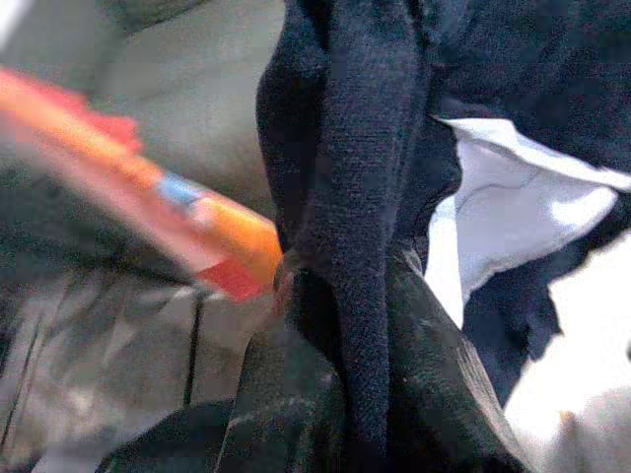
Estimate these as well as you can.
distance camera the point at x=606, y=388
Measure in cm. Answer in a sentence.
Looking through the camera, the point at x=606, y=388 is about 60.7 cm away.
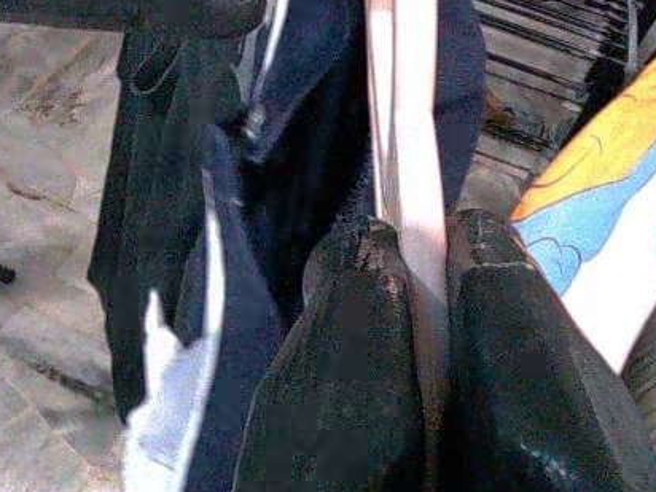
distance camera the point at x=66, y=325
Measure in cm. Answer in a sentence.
Looking through the camera, the point at x=66, y=325 is about 97.8 cm away.
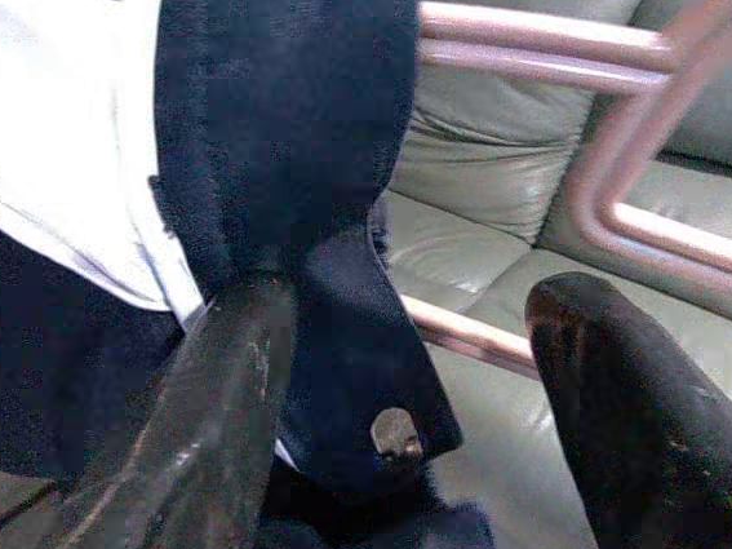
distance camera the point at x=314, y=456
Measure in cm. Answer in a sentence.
Looking through the camera, the point at x=314, y=456 is about 12.6 cm away.
